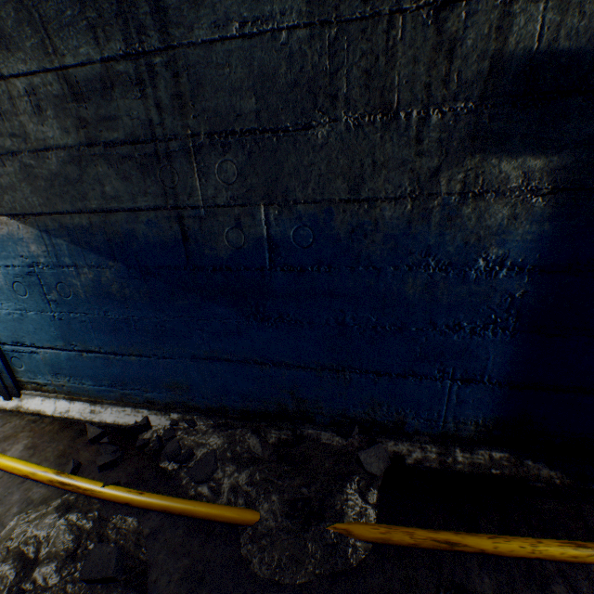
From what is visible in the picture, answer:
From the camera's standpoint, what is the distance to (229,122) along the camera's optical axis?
1385 mm

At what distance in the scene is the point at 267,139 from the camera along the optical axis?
54.3 inches

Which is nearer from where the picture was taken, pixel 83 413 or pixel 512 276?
pixel 512 276

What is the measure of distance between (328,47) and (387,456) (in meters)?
2.13

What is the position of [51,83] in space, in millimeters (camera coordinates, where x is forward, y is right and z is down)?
(1474, -1218, -1057)

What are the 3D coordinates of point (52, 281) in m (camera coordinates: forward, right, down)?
(1.99, -1.64, -0.10)

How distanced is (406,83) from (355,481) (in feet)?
6.49

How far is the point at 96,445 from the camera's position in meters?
2.15

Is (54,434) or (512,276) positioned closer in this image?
(512,276)

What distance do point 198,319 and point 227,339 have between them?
8.7 inches

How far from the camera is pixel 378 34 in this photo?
1144 mm

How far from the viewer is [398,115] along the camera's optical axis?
48.8 inches

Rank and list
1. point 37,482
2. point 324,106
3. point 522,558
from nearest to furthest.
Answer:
point 324,106, point 522,558, point 37,482

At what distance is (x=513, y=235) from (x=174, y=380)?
2.18 meters

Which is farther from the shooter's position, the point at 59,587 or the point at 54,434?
the point at 54,434

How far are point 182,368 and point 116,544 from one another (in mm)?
944

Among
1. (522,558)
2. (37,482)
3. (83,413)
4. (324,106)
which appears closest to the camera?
(324,106)

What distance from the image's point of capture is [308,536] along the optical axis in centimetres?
148

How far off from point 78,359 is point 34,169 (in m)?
1.33

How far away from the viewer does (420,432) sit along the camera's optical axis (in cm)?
184

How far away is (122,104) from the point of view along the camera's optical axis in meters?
1.45

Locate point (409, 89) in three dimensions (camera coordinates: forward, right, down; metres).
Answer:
(1.20, 0.45, -0.84)

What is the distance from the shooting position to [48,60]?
1.42 m
